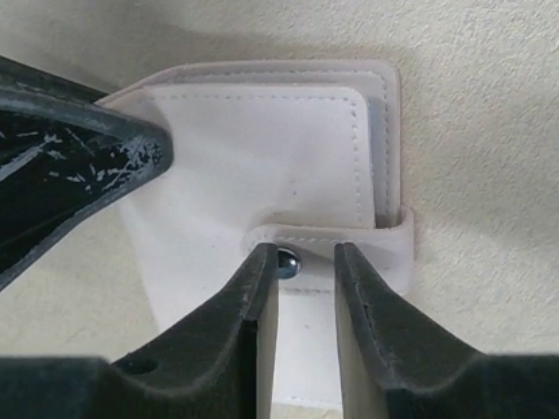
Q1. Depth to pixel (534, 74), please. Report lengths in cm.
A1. Roughly 13.5 cm from the viewpoint.

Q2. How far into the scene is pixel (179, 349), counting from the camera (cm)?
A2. Maybe 8.2 cm.

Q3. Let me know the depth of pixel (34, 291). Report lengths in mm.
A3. Estimated at 234 mm.

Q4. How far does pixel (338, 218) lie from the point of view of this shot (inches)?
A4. Estimated at 6.0 in.

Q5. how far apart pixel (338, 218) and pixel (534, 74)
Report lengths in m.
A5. My estimate is 0.059 m.

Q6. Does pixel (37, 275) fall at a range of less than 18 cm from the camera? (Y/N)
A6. N

